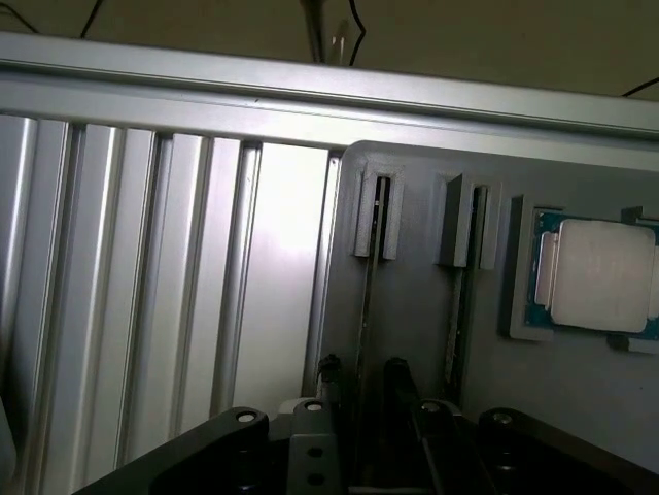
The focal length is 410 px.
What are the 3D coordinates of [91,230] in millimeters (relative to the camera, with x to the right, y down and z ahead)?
(-108, -10, 182)

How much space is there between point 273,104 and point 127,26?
1.148m

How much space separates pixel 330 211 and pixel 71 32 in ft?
4.102

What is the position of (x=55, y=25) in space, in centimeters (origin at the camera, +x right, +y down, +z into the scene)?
(-72.7, -60.2, 106.5)

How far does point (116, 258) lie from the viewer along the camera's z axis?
18.2 centimetres

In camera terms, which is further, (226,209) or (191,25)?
(191,25)

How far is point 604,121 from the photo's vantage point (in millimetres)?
178

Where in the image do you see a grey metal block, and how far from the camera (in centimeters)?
[459,225], 14.9 centimeters

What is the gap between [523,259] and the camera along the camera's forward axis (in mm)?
159

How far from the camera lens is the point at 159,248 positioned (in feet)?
0.603

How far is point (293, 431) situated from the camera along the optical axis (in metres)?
0.096

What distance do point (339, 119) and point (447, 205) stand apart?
0.202 feet

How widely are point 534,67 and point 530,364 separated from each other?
1126mm

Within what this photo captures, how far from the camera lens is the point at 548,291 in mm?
157

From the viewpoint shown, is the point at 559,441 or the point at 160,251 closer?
the point at 559,441

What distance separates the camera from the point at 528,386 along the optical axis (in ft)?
0.552

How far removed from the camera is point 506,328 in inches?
6.46

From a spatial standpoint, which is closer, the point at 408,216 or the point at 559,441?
the point at 559,441
